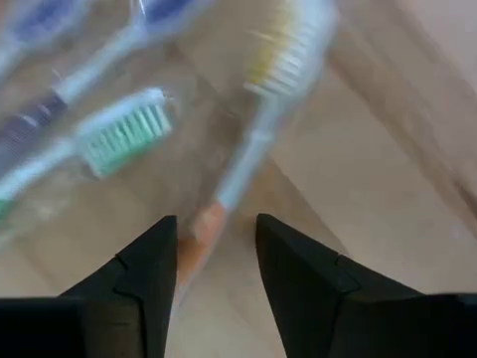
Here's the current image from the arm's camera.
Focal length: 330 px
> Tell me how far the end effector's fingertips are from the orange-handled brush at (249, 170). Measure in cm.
approx 2.3 cm
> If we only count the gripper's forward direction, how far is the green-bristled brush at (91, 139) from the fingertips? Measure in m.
It's 0.006 m.
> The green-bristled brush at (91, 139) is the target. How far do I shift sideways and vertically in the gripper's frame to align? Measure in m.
Move 0.043 m to the left and 0.031 m up.
